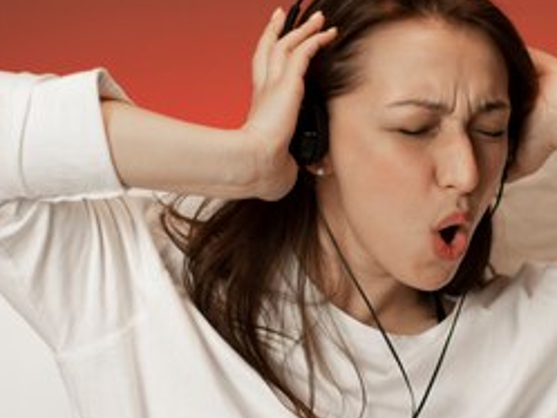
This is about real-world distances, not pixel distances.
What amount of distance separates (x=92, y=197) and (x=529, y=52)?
0.50 m

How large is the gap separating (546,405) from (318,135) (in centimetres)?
41

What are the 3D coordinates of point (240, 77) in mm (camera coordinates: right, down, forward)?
(-71, -253, 2461)

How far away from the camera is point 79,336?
51.6 inches

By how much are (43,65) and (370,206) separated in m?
1.38

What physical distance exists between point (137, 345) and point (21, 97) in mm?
286

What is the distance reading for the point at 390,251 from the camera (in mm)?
1286

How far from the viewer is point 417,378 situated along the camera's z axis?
1370mm

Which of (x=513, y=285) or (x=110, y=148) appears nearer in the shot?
(x=110, y=148)

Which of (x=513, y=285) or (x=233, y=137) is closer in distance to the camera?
(x=233, y=137)

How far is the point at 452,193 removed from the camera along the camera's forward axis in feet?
4.07

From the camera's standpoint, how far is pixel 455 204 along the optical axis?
124 centimetres

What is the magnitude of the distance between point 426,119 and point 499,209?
0.48 meters

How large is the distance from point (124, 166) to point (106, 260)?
0.48 feet

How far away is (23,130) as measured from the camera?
1189 millimetres

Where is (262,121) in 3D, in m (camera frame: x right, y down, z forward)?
(-0.01, -0.08, 1.23)

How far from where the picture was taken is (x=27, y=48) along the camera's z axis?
2506mm

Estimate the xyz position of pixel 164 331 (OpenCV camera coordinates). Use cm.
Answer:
(-12, 13, 132)

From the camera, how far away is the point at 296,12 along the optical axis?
1331mm

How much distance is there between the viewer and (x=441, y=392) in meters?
1.37
